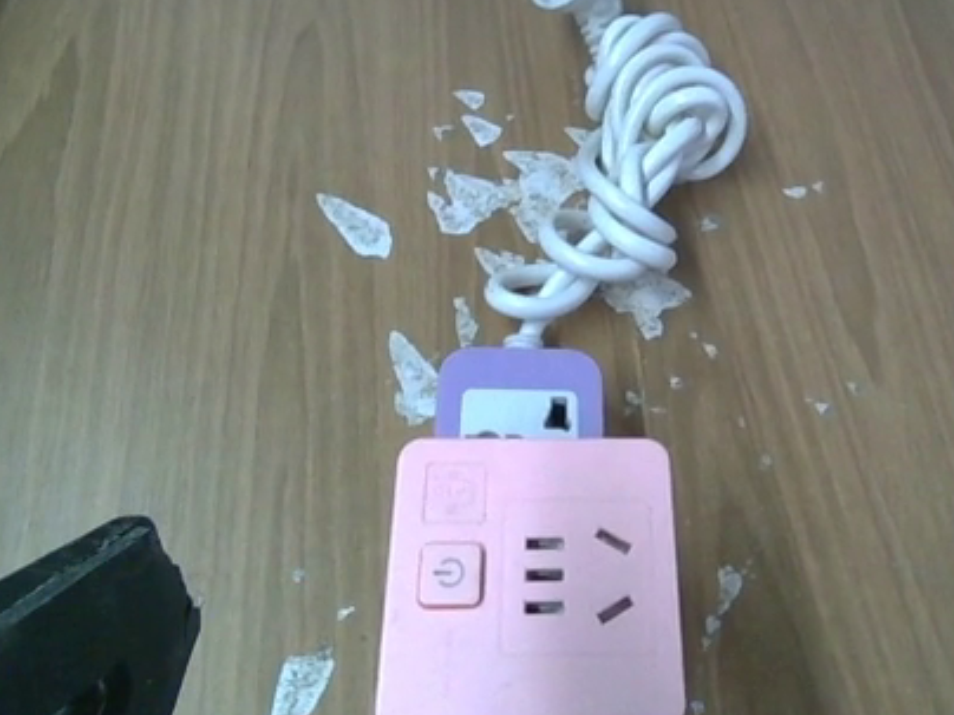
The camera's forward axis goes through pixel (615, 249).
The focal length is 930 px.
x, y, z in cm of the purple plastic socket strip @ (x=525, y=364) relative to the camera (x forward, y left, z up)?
27.7, 2.7, -3.5
